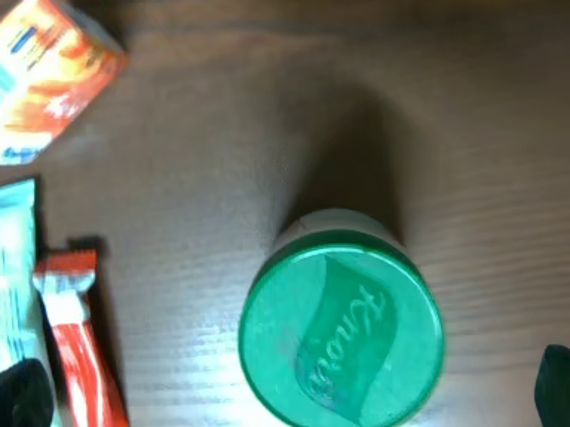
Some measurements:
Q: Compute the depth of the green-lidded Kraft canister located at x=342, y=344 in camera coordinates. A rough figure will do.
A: 150 millimeters
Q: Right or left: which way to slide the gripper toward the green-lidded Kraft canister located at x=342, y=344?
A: Right
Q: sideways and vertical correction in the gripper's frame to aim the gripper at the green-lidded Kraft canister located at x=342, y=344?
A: Right by 18 millimeters; down by 27 millimeters
